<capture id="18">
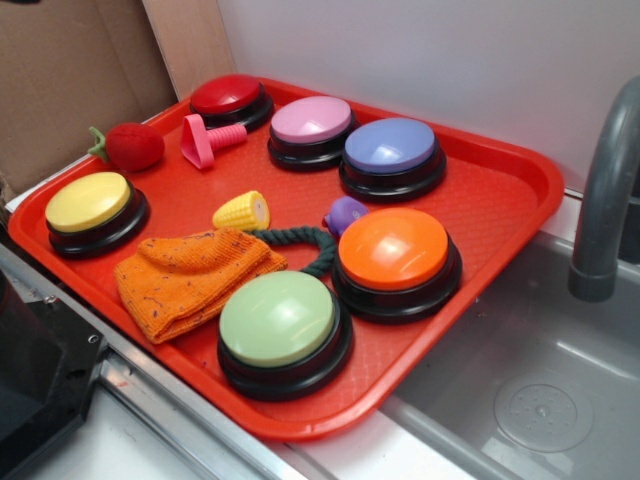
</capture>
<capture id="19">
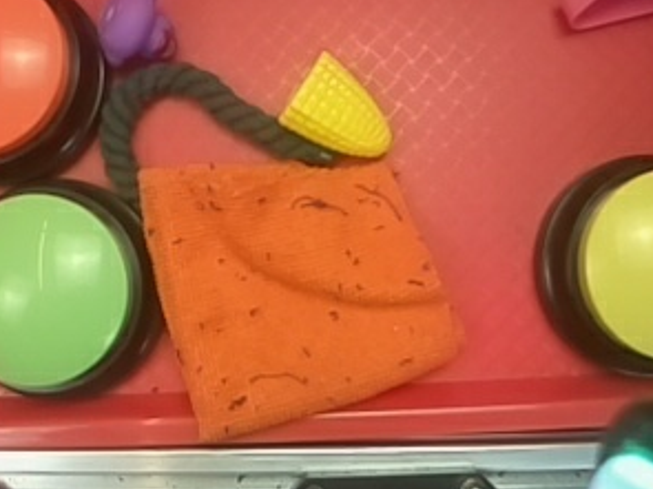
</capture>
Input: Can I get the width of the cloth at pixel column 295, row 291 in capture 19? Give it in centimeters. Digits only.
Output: 10.0
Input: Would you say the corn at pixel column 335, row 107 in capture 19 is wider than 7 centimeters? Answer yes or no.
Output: No
